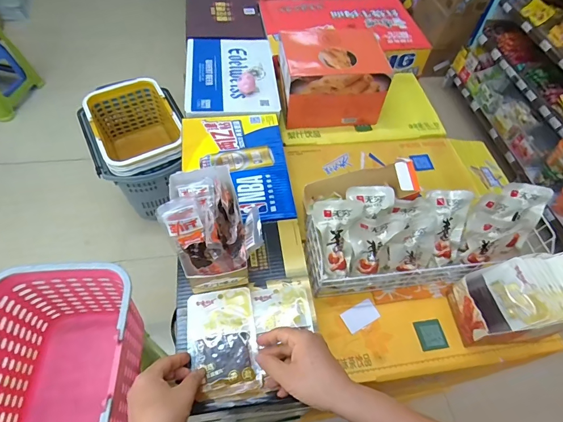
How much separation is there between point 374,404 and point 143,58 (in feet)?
7.930

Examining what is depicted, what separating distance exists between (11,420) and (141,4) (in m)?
2.277

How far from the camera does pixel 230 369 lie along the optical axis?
459 mm

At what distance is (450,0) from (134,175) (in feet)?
6.259

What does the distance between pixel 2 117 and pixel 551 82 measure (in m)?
2.787

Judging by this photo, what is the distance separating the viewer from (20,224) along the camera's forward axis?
170.4 centimetres

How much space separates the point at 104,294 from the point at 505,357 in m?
0.811

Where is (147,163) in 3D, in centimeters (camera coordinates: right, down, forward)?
(-48.0, -17.2, 125.6)

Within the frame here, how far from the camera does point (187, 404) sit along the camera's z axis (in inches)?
14.78

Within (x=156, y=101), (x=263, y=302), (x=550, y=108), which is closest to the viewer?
(x=263, y=302)

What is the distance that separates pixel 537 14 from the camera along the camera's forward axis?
1692mm

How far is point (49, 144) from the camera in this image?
6.484 ft

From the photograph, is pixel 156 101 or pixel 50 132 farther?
pixel 50 132

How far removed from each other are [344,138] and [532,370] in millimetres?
1548

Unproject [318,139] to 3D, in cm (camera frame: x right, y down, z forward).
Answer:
(8.4, -16.4, 80.1)

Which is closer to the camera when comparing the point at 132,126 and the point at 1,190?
the point at 132,126

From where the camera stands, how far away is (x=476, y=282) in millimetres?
555

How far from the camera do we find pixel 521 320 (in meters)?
0.494

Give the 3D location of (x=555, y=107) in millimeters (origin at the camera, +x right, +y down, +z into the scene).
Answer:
(1318, -497, 1681)

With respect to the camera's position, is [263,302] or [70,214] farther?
[70,214]

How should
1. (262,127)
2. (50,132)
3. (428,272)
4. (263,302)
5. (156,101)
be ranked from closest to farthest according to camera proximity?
(263,302) → (428,272) → (262,127) → (156,101) → (50,132)

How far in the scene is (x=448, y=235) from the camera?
0.589 meters

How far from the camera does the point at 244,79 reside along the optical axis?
2.666 feet
